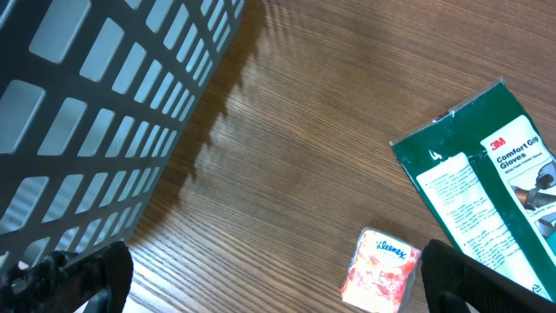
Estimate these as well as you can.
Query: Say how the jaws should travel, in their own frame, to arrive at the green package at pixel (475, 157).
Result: 200 mm to the right; 53 mm down; 185 mm forward
